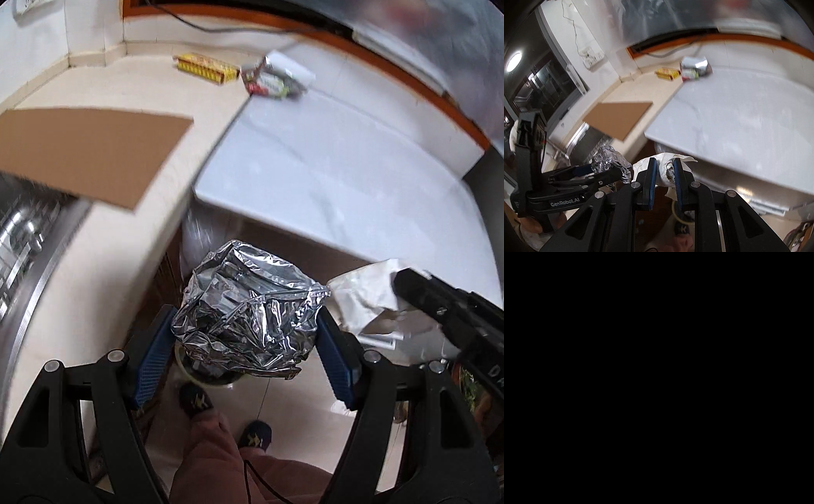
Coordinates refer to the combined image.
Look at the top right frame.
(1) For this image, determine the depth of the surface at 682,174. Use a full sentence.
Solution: The camera sees the surface at 682,174 at a depth of 0.086 meters.
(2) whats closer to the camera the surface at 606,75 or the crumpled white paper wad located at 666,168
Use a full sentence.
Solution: Comparing how far the surface at 606,75 and the crumpled white paper wad located at 666,168 are from the camera, the nearer is the crumpled white paper wad located at 666,168.
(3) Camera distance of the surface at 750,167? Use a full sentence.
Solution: The distance between the lens and the surface at 750,167 is 0.168 meters.
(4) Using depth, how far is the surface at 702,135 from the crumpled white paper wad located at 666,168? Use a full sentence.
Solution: The distance of the surface at 702,135 from the crumpled white paper wad located at 666,168 is about 0.169 meters.
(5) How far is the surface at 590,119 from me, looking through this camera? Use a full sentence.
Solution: The depth of the surface at 590,119 is 0.602 meters.
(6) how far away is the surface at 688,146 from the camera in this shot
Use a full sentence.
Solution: Relative to the camera, the surface at 688,146 sits at a depth of 0.251 meters.
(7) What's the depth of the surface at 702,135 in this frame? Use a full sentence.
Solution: The surface at 702,135 appears at a camera distance of 0.253 meters.
